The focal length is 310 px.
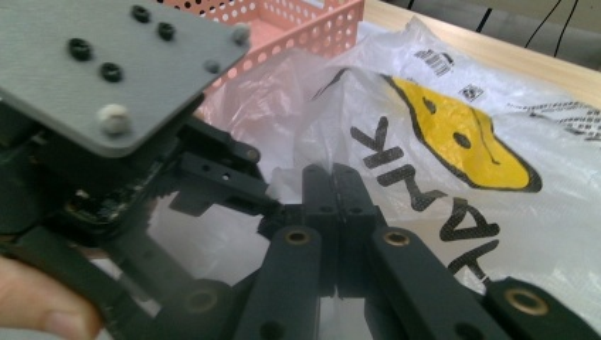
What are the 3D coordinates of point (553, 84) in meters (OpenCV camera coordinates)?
(0.278, -0.094, 0.335)

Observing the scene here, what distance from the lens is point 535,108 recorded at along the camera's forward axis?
0.27 meters

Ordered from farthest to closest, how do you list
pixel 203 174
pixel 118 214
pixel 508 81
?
pixel 508 81 > pixel 203 174 > pixel 118 214

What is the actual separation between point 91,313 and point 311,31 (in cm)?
26.4

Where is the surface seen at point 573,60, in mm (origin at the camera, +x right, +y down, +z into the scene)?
(1173, -470, 1314)

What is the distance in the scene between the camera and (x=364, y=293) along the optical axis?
3.64 inches

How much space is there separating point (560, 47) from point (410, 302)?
6.004 ft

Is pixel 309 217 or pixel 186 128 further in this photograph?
pixel 186 128

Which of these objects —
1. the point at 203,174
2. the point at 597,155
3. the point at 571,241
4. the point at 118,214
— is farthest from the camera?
the point at 597,155

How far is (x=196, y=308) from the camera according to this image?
0.211ft

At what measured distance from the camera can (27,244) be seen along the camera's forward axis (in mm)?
74

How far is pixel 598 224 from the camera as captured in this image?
204 millimetres

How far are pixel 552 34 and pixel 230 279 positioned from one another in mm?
1851

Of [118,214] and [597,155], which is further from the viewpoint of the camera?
[597,155]

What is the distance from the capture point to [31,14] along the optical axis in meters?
0.06

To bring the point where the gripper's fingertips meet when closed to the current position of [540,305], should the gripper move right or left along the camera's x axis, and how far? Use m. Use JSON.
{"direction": "right", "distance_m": 0.040}

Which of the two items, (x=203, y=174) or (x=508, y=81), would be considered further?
(x=508, y=81)

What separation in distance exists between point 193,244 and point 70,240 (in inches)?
6.16

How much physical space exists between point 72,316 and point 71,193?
3.2cm

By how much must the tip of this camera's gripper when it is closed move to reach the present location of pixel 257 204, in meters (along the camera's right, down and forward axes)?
(-0.030, 0.011, 0.038)

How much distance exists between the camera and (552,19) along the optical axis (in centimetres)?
112.3

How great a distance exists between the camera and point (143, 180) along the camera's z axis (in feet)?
0.31

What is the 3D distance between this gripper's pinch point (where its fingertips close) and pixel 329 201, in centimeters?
1.0

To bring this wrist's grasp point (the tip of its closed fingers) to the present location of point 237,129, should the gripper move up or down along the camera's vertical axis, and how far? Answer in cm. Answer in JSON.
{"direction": "up", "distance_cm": 3.8}

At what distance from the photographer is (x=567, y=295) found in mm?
182

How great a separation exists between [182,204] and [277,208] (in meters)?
0.05

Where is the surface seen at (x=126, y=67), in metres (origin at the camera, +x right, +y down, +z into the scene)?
(-0.037, -0.022, 0.066)
